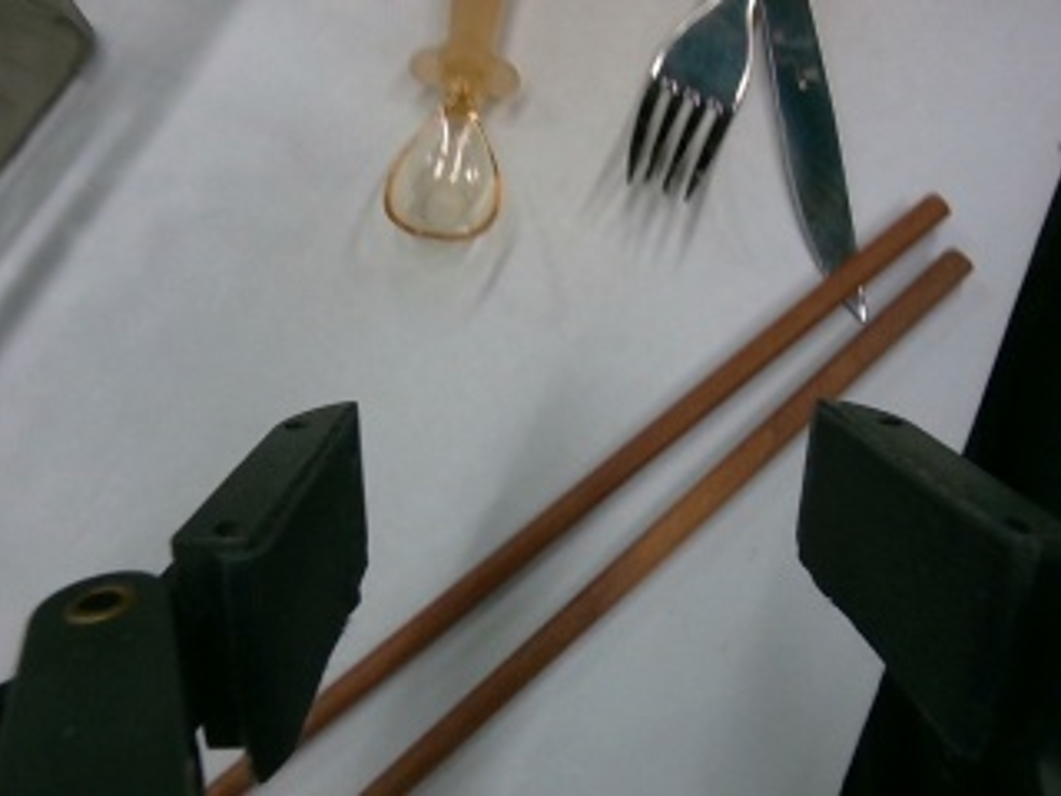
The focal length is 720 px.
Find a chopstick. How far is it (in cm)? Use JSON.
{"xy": [721, 485], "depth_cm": 16.1}
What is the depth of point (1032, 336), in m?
0.180
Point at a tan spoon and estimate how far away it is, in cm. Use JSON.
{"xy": [445, 180], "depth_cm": 18.0}
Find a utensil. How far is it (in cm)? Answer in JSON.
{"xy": [701, 71], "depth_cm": 19.3}
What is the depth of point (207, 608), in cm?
6.4
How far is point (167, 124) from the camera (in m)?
0.181
